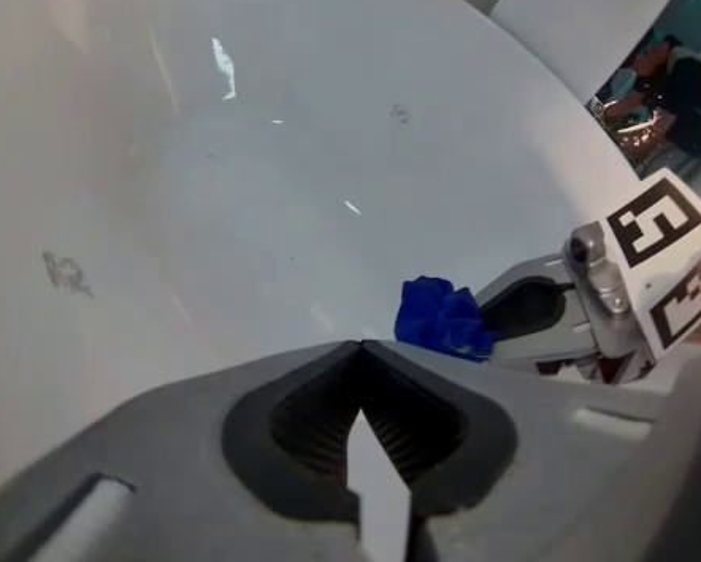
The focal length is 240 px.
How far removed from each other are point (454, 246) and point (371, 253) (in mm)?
154

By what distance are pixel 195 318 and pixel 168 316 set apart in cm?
5.1

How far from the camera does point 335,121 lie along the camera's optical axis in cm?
42.1

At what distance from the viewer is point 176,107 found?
1.314 feet

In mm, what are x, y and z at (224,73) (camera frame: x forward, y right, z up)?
(399, -306, 463)

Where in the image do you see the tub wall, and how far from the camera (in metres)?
(170, 142), 0.410 metres

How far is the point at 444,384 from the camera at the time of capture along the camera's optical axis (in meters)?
0.074

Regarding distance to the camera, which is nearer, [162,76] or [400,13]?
[400,13]

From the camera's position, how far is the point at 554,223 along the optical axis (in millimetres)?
276

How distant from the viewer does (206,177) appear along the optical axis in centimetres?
42.8

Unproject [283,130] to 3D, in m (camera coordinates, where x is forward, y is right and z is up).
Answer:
(0.468, -0.158, 0.332)

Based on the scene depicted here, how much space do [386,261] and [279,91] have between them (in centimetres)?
45.2

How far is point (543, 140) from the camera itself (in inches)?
9.15

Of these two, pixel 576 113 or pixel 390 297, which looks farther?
pixel 390 297

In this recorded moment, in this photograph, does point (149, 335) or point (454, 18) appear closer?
point (454, 18)

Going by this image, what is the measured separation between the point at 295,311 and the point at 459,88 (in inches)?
17.73

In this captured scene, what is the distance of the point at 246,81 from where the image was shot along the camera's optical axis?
42.2cm

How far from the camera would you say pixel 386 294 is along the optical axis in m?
0.456

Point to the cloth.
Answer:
(444, 315)
